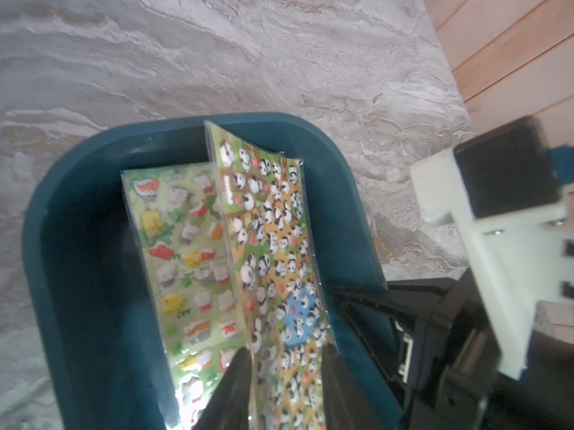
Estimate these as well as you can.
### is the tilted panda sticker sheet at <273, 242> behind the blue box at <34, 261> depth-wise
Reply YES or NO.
YES

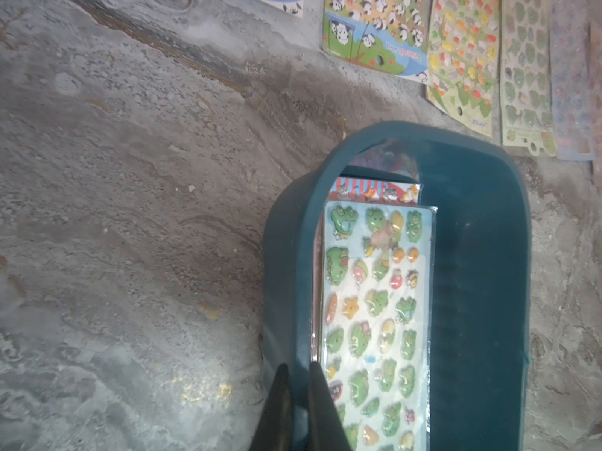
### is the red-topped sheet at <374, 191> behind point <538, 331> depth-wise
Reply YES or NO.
NO

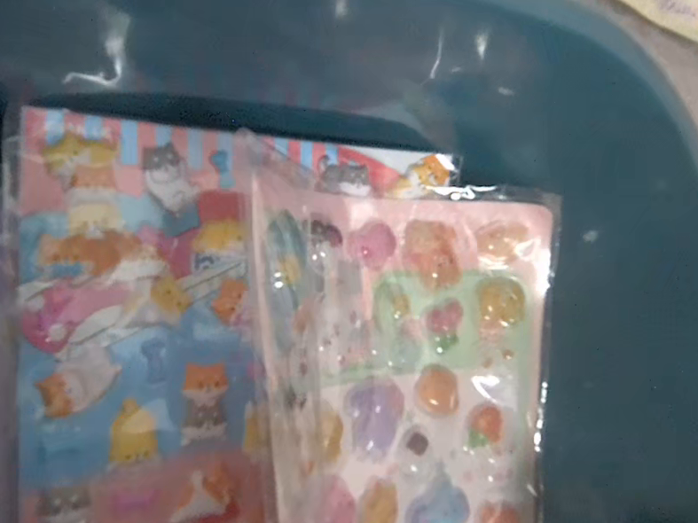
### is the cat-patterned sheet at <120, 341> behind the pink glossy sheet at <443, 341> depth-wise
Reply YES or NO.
NO

